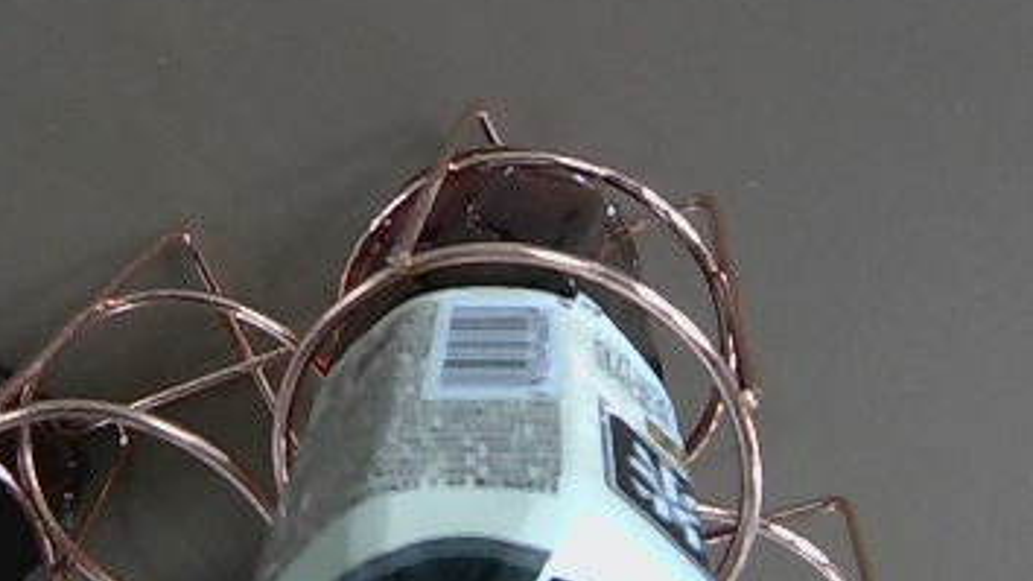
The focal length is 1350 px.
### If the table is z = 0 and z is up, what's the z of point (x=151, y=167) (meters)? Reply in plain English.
It's 0.000 meters up.

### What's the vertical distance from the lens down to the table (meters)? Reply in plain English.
It's 0.335 meters up.

